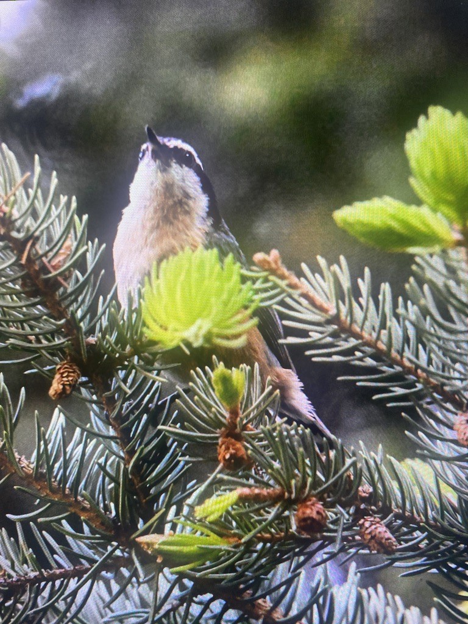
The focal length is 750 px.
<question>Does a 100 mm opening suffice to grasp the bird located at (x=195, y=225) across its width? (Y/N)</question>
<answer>Y</answer>
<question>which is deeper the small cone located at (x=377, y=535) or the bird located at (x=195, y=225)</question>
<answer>the bird</answer>
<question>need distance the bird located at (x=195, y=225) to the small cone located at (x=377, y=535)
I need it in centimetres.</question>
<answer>11.3 cm</answer>
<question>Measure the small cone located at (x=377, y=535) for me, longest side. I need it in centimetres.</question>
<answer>1.2 cm</answer>
